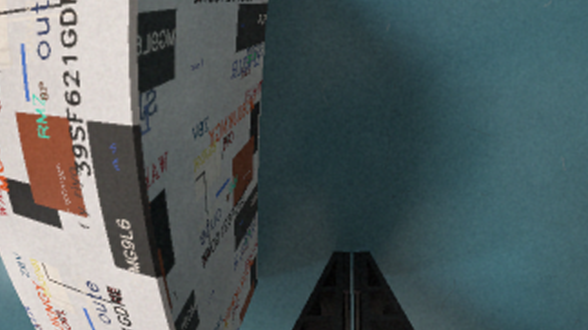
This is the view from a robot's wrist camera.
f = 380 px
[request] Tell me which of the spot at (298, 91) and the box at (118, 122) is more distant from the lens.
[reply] spot at (298, 91)
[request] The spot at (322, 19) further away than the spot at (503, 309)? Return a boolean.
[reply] False
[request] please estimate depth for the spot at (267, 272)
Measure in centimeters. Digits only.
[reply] 13.0
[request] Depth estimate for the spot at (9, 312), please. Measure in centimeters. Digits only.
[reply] 20.1
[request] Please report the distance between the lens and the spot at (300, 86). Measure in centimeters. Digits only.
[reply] 10.1
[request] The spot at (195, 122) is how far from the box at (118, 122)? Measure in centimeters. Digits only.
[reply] 1.9
